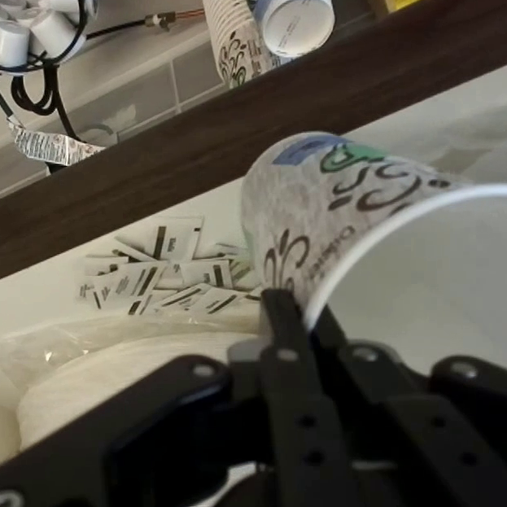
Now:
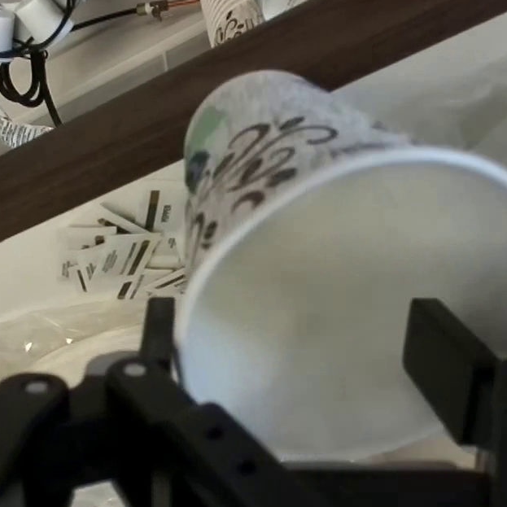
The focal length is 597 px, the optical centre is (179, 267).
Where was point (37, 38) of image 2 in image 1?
[50, 52]
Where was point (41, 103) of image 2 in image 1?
[54, 111]
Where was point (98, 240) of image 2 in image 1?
[112, 268]
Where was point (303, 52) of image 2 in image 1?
[291, 108]
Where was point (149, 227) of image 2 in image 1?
[156, 256]
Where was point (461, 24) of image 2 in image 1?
[425, 92]
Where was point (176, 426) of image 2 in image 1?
on the gripper
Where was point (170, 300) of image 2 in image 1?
moved
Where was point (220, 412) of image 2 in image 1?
on the gripper
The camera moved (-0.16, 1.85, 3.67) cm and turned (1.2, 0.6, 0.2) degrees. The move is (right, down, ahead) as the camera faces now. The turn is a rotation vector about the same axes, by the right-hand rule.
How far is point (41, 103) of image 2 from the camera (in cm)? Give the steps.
Match in image 1: (54, 111)
Lens distortion: small
Without the rotation = (54, 111) rotated by (-1.2, -0.6, -0.2) degrees = (48, 124)
Parallax in y = 124 − 103 = 21 px
Pixels from centre = 124 − 267 = -143 px
Depth = (focal length × move down − pixels from centre × move ahead) / parallax = (597 × 1.85 − (-143) × 3.67) / 21 = (1104.45 − (-524.81)) / 21 = 1629.26 / 21 = 77.6 cm
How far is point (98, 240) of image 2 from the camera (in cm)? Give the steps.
Match in image 1: (112, 268)
Lens distortion: small
Without the rotation = (112, 268) rotated by (-1.2, -0.6, -0.2) degrees = (106, 281)
Parallax in y = 281 − 240 = 41 px
Pixels from centre = 281 − 267 = 14 px
Depth = (focal length × move down − pixels from centre × move ahead) / parallax = (597 × 1.85 − 14 × 3.67) / 41 = (1104.45 − 51.38) / 41 = 1053.07 / 41 = 25.7 cm
